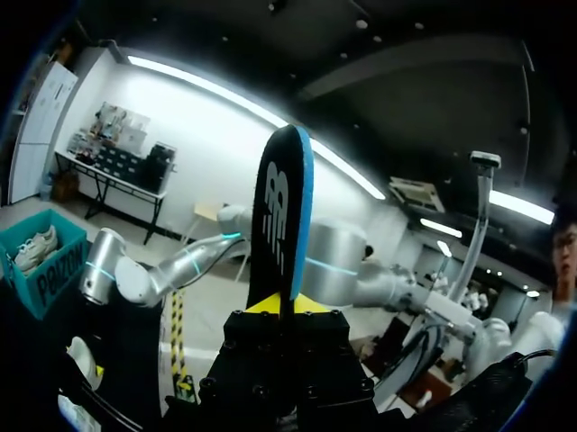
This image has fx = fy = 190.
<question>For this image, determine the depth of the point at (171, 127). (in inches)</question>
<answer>Around 88.2 inches.</answer>
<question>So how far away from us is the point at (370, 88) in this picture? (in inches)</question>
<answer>It's about 79.3 inches away.</answer>
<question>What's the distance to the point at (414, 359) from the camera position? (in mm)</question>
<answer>I'd say 382 millimetres.</answer>
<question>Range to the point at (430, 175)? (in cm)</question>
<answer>That's 283.5 centimetres.</answer>
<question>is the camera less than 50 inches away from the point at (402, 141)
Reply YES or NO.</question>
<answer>NO.</answer>
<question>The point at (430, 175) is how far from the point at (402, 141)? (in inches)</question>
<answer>Around 34.2 inches, point to point.</answer>
